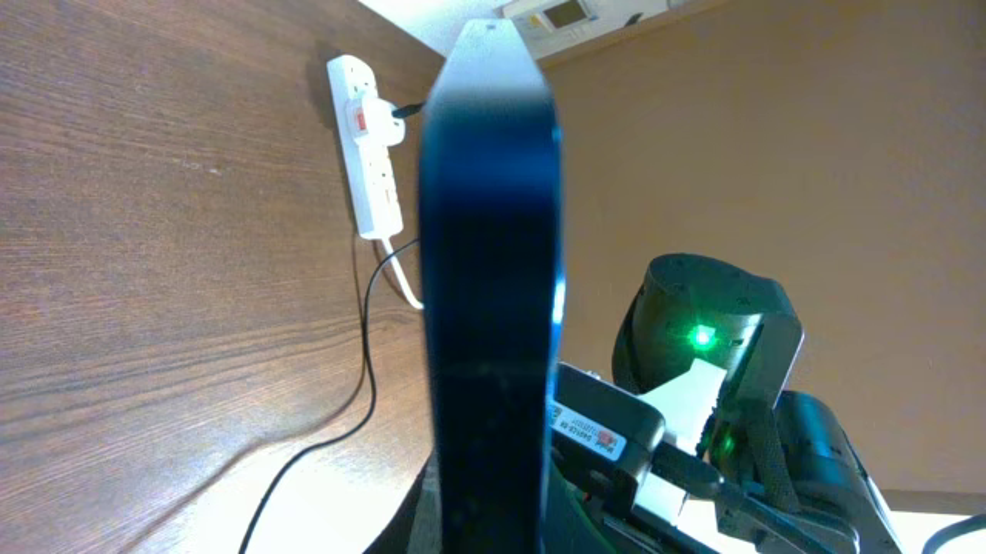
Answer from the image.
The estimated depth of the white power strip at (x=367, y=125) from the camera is 530 millimeters.
